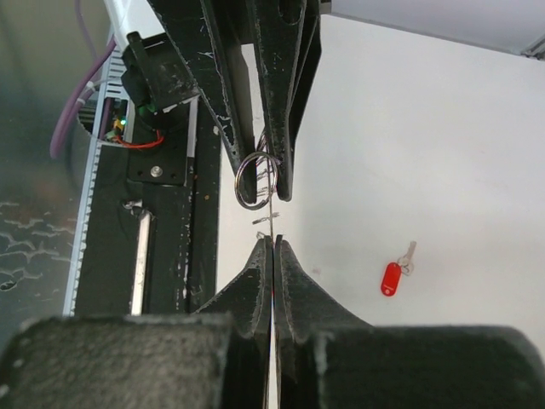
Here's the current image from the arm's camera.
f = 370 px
Seen from the camera, the point at (x=504, y=125) lies further off than the point at (x=218, y=73) by about 532 mm.
Seen from the camera, the point at (x=508, y=62) lies further off than the point at (x=81, y=323) by about 694 mm.
Seen from the camera, the point at (x=536, y=95) lies further off than the point at (x=200, y=205) by about 231 mm.
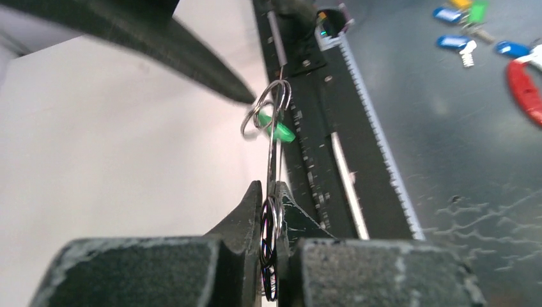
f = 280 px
Seen from the camera, the point at (x=208, y=35) lies further off than the point at (x=512, y=266) by about 290 mm.
Seen from the camera, the point at (x=89, y=48) lies further off than the point at (x=116, y=123) by about 125 mm.
